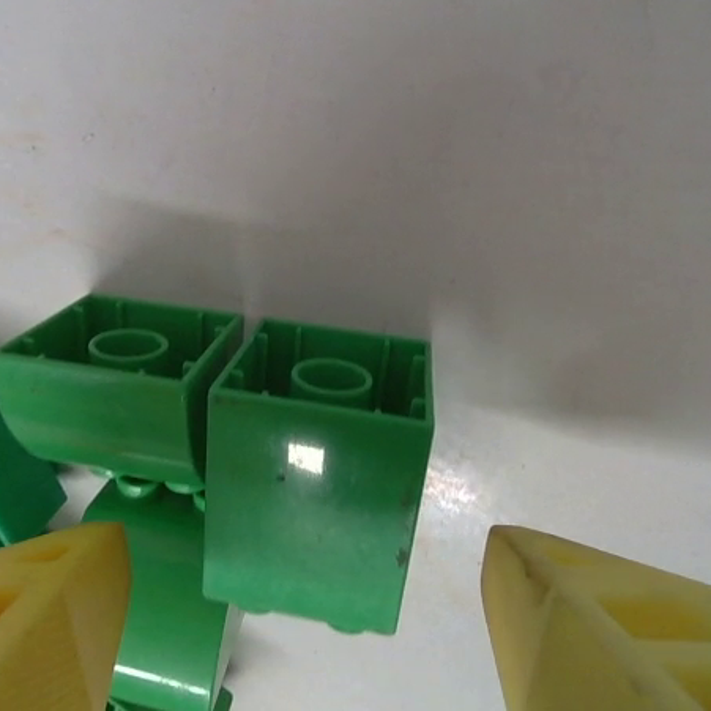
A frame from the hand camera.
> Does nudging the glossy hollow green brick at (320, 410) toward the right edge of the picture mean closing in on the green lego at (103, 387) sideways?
no
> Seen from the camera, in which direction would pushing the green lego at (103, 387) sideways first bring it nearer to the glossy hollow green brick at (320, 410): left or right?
right
